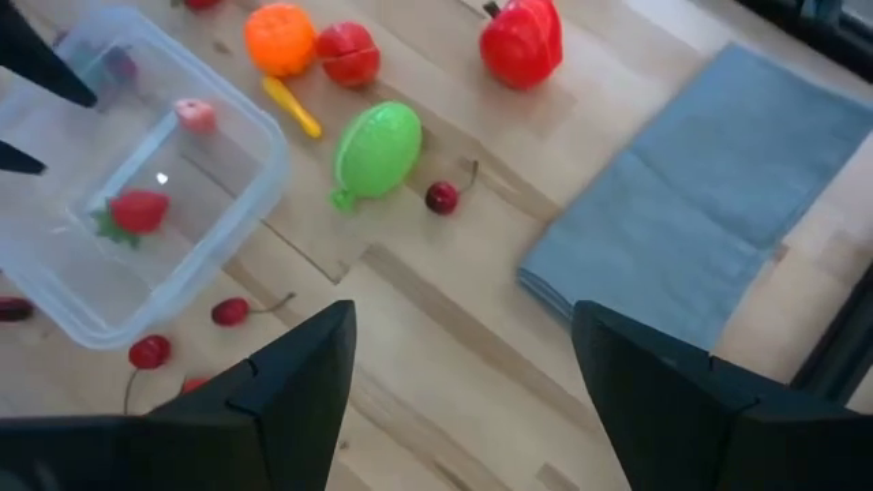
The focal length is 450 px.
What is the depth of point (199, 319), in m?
0.316
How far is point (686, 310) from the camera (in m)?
0.293
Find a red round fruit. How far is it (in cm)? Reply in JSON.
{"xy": [347, 49], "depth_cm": 30.3}
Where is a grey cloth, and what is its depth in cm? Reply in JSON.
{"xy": [659, 244], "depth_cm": 30.5}
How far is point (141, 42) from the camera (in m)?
0.291
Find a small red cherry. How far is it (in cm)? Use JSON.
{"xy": [232, 311], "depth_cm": 30.1}
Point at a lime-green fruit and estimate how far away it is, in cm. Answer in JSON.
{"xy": [379, 142], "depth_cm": 28.9}
